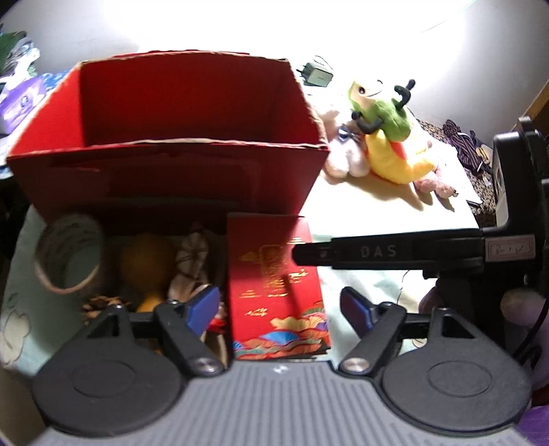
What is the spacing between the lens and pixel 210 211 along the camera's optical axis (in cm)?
23.5

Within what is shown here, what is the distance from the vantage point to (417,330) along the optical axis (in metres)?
0.085

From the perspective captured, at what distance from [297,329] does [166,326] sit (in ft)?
0.489

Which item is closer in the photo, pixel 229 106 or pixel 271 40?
pixel 229 106

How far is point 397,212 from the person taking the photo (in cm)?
36.7

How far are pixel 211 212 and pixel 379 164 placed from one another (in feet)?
0.899

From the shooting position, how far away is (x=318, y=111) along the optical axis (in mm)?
319

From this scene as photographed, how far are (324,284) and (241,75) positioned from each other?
0.940 ft

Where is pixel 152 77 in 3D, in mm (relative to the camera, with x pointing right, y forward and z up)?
(-170, 260, 196)

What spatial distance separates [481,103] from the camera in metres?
0.848

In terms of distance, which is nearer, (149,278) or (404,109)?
(149,278)

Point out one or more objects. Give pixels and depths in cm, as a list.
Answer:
- large open red carton [171, 171]: 17.7 cm
- tape roll [69, 258]: 20.1 cm
- small red gift box [275, 285]: 21.8 cm

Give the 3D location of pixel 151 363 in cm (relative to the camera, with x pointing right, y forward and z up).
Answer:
(-3.5, 5.5, -3.6)

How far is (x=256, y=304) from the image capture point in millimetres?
207

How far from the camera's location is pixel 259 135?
378mm

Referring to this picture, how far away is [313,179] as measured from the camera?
0.226 metres

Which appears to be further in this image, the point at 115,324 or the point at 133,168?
the point at 133,168

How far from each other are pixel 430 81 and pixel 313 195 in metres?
0.875
